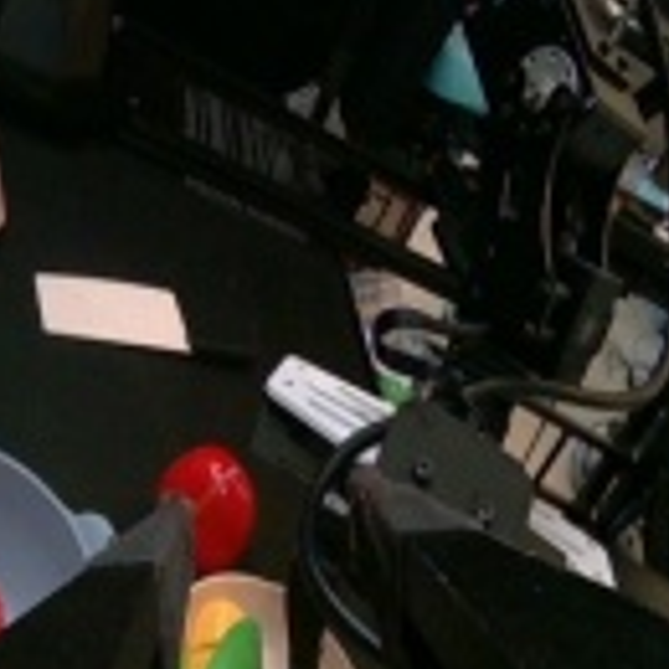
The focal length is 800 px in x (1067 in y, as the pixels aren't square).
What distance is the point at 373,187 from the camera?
2.940 feet

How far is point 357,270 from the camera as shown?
2.631 ft

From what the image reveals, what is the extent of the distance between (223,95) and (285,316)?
29.4 cm

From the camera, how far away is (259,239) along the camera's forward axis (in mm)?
730

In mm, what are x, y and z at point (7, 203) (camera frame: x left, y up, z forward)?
(235, 71, 557)

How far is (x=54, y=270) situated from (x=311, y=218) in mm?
304

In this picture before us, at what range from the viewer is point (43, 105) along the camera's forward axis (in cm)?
63.7

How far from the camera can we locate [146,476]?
1.529ft

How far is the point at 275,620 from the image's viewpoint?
0.405 m

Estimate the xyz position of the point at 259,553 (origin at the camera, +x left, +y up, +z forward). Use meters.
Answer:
(0.045, -0.099, 0.476)

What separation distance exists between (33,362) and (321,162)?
481 mm

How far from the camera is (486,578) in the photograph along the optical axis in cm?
10.2

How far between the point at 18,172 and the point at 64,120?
7.4 cm

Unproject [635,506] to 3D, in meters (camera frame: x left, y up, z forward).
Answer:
(-0.645, -0.281, 1.792)

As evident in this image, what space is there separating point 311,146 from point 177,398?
1.382 ft

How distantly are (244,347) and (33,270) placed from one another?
162mm

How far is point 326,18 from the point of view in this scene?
96.8cm

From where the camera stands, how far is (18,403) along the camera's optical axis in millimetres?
445
